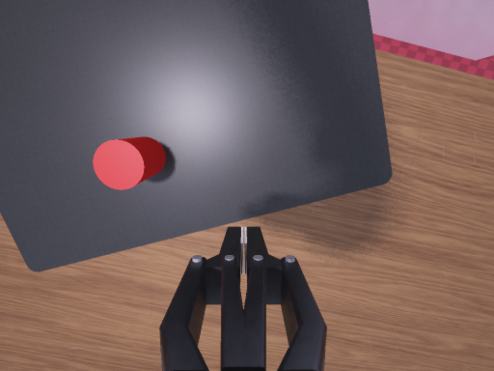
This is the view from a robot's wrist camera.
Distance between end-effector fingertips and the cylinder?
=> 154 mm
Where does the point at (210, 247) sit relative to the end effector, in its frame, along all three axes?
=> Left by 46 mm / down by 84 mm / forward by 175 mm
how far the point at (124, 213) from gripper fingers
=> 236 mm
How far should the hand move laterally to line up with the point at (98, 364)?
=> Left by 223 mm
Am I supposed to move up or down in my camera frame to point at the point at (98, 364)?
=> Down
